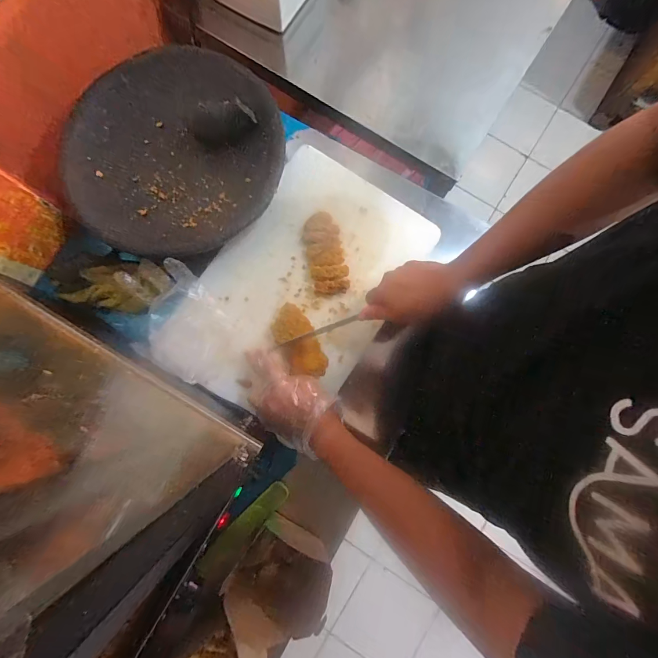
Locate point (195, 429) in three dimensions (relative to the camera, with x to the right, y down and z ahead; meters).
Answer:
(-0.160, 0.121, 0.415)

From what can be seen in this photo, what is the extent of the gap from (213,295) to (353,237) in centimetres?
25.3

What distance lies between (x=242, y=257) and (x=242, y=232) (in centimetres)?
5.3

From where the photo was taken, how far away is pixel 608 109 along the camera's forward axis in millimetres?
1410

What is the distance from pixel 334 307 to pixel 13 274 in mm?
504

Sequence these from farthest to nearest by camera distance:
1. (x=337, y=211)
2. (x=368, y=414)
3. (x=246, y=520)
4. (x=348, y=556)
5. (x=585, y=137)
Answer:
(x=585, y=137) > (x=348, y=556) > (x=368, y=414) > (x=337, y=211) > (x=246, y=520)

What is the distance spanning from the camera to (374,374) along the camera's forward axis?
78.8cm

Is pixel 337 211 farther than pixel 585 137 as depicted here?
No

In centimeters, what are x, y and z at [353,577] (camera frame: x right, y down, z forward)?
(9.8, 100.8, 139.9)

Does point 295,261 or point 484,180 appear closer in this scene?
point 295,261

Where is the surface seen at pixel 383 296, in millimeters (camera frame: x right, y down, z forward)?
(73, -43, 464)

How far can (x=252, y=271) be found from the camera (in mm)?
584

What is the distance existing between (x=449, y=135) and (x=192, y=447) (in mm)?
1627

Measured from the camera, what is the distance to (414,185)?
62.1 centimetres

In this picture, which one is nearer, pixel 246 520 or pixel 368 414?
pixel 246 520

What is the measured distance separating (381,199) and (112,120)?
46.5 centimetres

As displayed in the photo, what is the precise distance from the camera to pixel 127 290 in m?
0.55

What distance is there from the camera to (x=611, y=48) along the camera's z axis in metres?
1.62

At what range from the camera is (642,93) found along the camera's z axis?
1.28 metres

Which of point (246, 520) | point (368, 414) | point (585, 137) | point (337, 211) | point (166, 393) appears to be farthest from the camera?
point (585, 137)

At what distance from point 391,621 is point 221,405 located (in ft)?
4.42

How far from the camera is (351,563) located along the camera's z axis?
1439 mm

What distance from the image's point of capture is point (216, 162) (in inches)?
22.23
